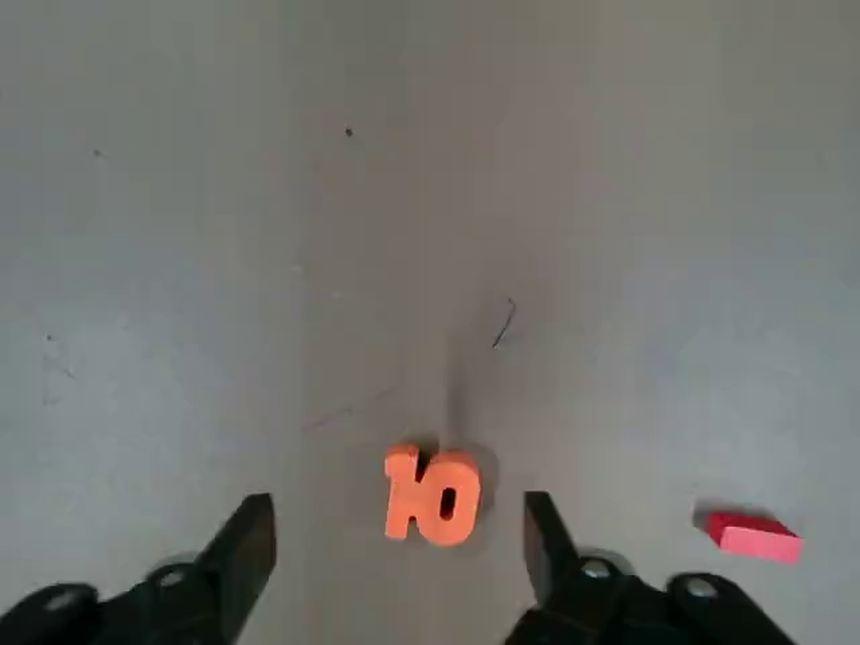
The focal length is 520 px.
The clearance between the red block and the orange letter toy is 9.7 cm.
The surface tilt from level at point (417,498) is 3 deg.
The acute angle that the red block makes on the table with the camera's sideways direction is 7 deg.
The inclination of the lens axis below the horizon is 82 deg.
